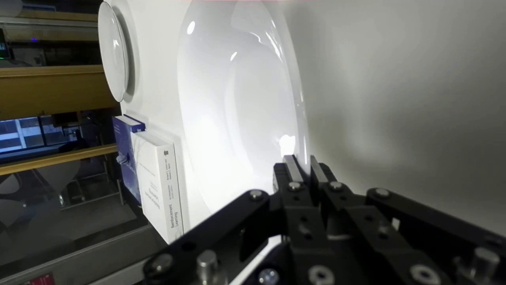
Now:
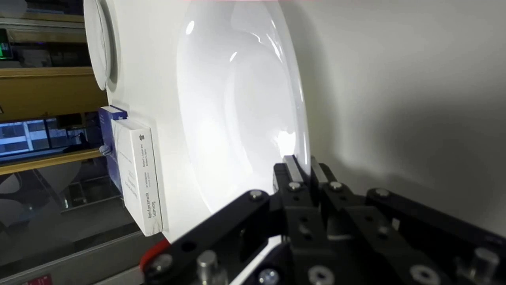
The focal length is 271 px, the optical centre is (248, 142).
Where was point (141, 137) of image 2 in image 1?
[165, 152]
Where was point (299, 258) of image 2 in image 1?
on the gripper
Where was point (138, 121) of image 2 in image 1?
[158, 134]
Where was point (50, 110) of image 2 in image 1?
[46, 109]
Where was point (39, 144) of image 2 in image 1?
[33, 141]
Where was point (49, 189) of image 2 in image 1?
[48, 188]
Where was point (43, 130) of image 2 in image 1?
[36, 127]
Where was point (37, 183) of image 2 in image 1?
[35, 182]
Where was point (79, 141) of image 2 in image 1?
[74, 138]
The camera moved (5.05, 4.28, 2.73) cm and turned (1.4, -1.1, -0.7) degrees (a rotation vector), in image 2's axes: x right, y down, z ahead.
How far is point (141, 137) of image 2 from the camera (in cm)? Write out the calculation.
In image 1: (165, 152)
Lens distortion: small
With the camera's turn undone = (165, 152) rotated by (-1.4, 1.1, 0.7) degrees = (170, 158)
Disparity in x = 170 - 141 = 29 px
Pixels from centre = 170 - 248 = -78 px
Depth = (focal length · move right - pixels from centre · move ahead) / disparity = (271 · 5.05 - (-78) · 2.73) / 29 = (1368.55 - (-212.94)) / 29 = 1581.49 / 29 = 54.5 cm
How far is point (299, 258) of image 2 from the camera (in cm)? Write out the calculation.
In image 1: it moves with the camera, so can't triangulate
Depth by eye ≈ 7.8 cm
